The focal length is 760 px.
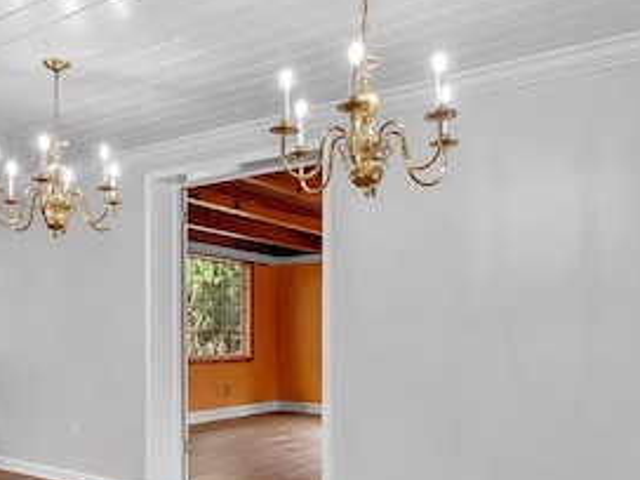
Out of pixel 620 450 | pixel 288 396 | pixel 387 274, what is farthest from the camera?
pixel 288 396

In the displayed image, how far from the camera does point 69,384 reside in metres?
5.57

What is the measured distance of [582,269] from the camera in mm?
3589

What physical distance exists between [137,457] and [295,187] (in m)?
2.72

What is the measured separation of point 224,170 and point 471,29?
2111mm

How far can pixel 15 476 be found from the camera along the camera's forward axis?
5.67m

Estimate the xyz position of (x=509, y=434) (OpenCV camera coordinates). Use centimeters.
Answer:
(89, 94, 368)

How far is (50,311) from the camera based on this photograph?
18.8ft

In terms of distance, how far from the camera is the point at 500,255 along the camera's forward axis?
379 centimetres

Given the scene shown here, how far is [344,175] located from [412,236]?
55 cm

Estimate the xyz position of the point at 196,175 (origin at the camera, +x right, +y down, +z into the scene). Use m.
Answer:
(-0.85, -0.43, 5.11)

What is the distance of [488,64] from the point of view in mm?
3763

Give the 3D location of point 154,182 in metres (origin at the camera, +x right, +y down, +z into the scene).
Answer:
(-1.17, -0.40, 5.25)

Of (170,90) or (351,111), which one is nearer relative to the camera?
(351,111)

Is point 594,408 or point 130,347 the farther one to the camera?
point 130,347

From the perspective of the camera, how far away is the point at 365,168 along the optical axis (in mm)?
2480

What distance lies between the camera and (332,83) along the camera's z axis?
3.92 metres

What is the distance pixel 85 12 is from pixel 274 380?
822cm

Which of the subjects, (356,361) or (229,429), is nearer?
(356,361)

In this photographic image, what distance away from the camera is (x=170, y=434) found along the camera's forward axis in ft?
17.2

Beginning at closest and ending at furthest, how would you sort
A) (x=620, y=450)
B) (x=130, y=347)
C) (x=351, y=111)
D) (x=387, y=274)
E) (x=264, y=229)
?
1. (x=351, y=111)
2. (x=620, y=450)
3. (x=387, y=274)
4. (x=130, y=347)
5. (x=264, y=229)

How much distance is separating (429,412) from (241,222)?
15.1 feet

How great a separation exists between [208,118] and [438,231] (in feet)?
5.06
